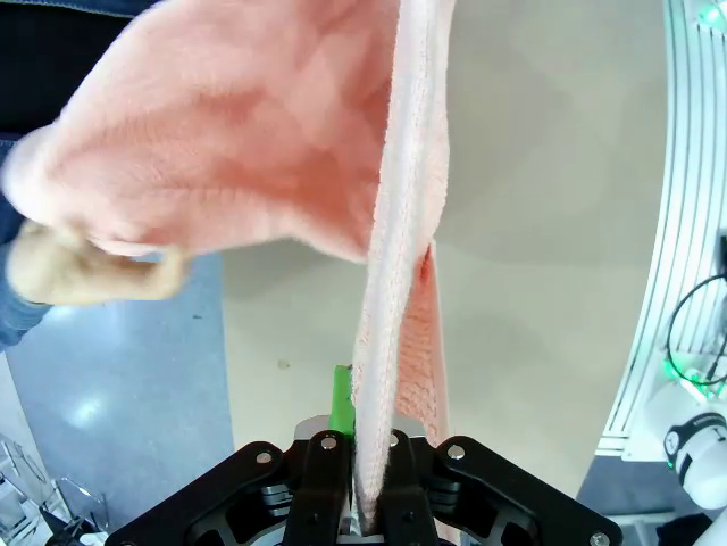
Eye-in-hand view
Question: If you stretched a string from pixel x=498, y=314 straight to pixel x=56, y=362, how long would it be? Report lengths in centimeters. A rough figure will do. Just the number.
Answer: 269

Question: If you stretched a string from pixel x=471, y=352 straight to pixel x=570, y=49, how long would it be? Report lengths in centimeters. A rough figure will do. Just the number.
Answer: 41

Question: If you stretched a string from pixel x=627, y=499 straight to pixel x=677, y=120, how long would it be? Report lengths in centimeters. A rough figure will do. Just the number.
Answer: 189

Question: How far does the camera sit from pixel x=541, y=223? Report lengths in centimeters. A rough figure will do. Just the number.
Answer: 47

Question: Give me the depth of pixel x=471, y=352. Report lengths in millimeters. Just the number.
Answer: 532

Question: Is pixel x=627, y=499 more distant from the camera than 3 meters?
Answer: nope

